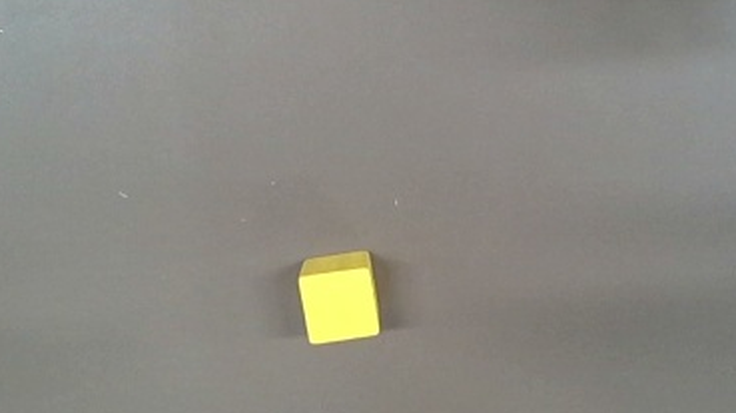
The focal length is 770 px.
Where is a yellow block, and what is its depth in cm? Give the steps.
Position in the image: (336, 284)
Opposite edges: (303, 303), (376, 292)
Size in pixels = √((376 − 303)² + (303 − 292)²) = 74 px
Actual size ≈ 5.1 cm
Distance from the camera = focal length × actual size ÷ size in pixels = 770 × 5.1 ÷ 74 = 53.1 cm
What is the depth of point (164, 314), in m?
0.580
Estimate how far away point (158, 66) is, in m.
0.552
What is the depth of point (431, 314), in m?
0.579
